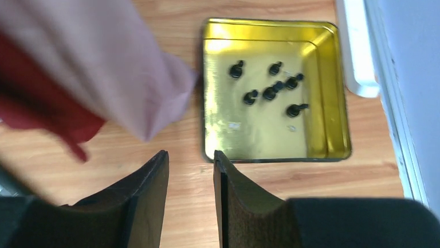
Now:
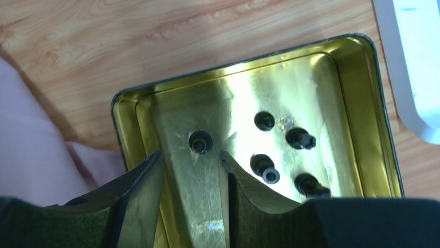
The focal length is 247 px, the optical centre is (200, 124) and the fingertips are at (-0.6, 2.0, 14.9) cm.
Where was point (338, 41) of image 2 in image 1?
[321, 27]
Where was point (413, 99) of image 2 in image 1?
[353, 72]
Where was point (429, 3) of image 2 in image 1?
[363, 29]
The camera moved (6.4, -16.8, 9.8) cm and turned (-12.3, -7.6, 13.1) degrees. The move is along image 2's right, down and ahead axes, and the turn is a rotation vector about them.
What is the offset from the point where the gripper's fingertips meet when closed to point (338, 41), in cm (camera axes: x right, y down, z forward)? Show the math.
In image 1: (321, 27)
Lens distortion: small
Corrected for the turn = (321, 27) rotated by (12.3, 7.6, -13.1) degrees = (347, -89)
Parallax in y = -89 - 41 = -130 px
Pixels from centre = -89 - 124 = -213 px
Depth = (focal length * move down - pixels from centre * move ahead) / parallax = (247 * (-16.8) - (-213) * 9.8) / (-130) = (-4149.6 - (-2087.4)) / (-130) = -2062.2 / (-130) = 15.9 cm
Right of the camera = (x - centre x) * depth / focal length = (338 - 200) * 15.9 / 247 = 8.9 cm
Down from the camera = (y - centre y) * depth / focal length = (41 - 124) * 15.9 / 247 = -5.3 cm
From the fingertips = (right, down, depth) - fingertips = (8.9, -5.3, 15.9) - (-0.6, 2.0, 14.9) = (9.5, -7.3, 1.0) cm
Between the fingers? no
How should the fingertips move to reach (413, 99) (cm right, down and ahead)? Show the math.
In image 1: (353, 72)
Lens distortion: small
Corrected for the turn = (353, 72) rotated by (12.3, 7.6, -13.1) degrees = (394, -41)
Parallax in y = -41 - 99 = -140 px
Pixels from centre = -41 - 124 = -165 px
Depth = (focal length * move down - pixels from centre * move ahead) / parallax = (247 * (-16.8) - (-165) * 9.8) / (-140) = (-4149.6 - (-1617)) / (-140) = -2532.6 / (-140) = 18.1 cm
Right of the camera ~ 15.8 cm
Down from the camera ~ -1.9 cm
From the fingertips = (right, down, depth) - fingertips = (15.8, -1.9, 18.1) - (-0.6, 2.0, 14.9) = (16.4, -3.9, 3.2) cm
Between the fingers? no
